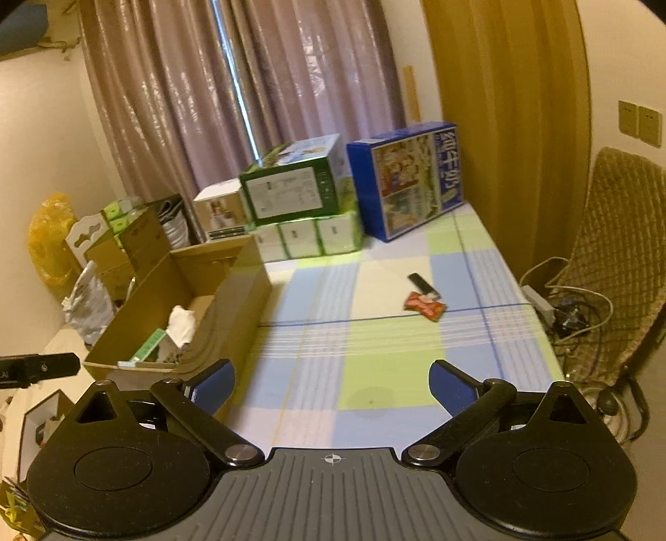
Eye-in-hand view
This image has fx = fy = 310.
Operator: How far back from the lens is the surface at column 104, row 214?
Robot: about 1.37m
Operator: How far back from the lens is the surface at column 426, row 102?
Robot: about 0.83m
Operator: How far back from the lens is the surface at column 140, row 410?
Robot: about 0.07m
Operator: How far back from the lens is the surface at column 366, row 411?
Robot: about 0.38m
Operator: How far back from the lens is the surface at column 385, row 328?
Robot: about 0.49m
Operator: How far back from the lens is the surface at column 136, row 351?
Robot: about 0.48m
